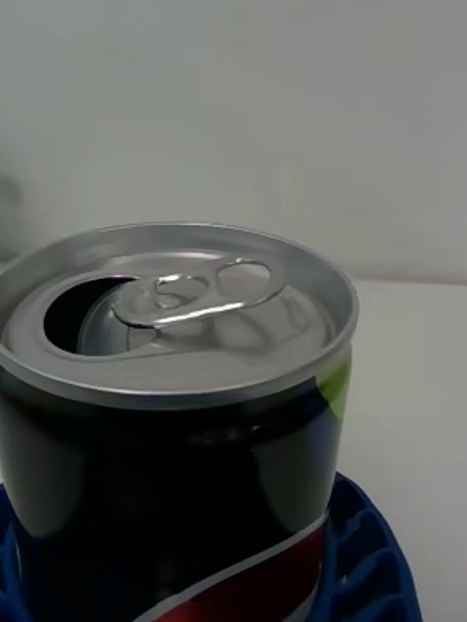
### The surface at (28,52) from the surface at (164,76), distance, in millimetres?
73 mm

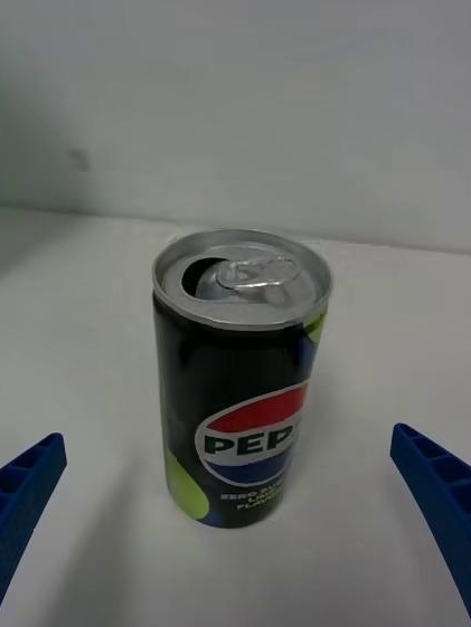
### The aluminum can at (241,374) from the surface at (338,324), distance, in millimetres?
173 mm

